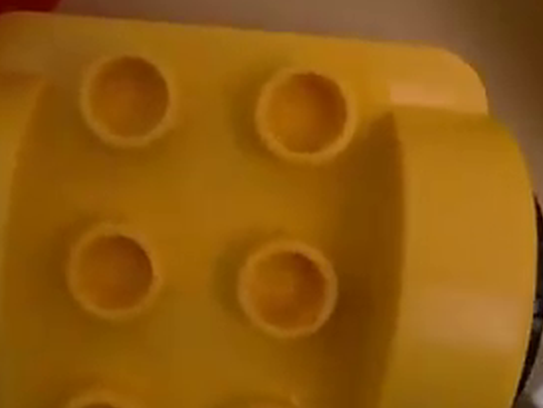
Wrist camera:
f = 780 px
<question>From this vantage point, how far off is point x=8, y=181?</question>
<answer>Approximately 6.5 cm.</answer>
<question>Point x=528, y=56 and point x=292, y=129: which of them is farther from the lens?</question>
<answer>Point x=528, y=56.</answer>
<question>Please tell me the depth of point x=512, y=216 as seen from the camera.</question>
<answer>Approximately 6.8 cm.</answer>
